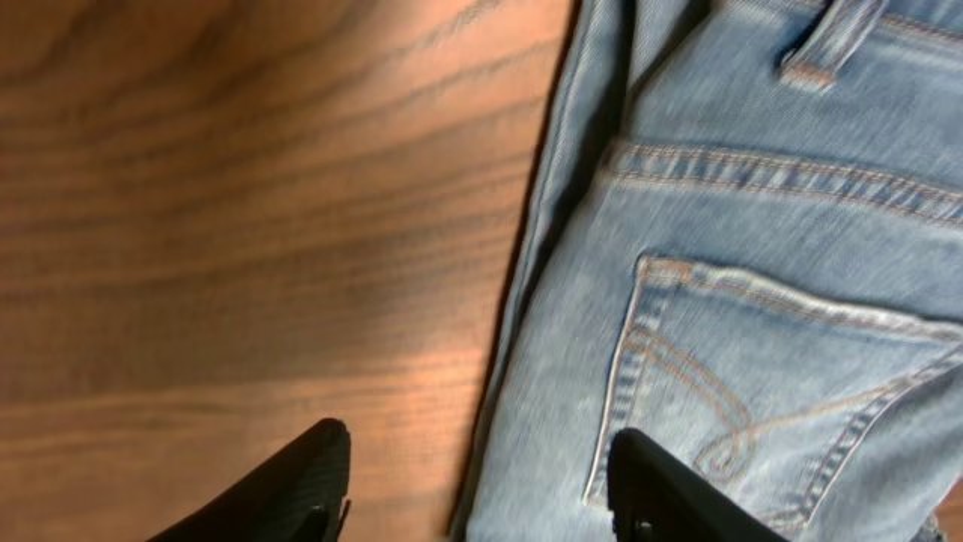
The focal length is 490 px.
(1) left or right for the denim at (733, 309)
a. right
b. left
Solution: a
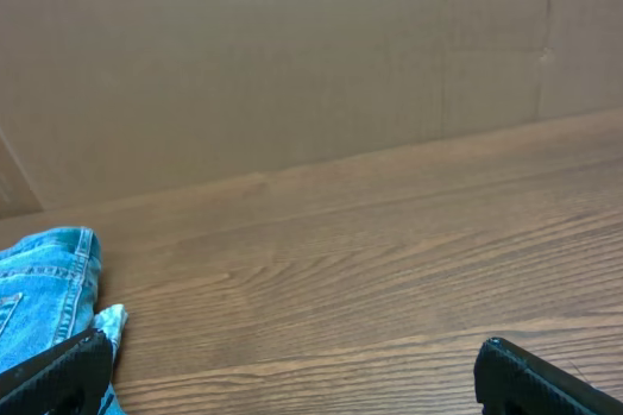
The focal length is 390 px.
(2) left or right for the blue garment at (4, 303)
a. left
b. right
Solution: a
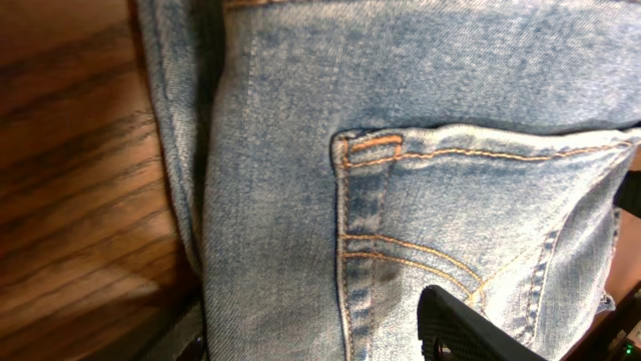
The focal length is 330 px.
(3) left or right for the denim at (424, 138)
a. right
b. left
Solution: a
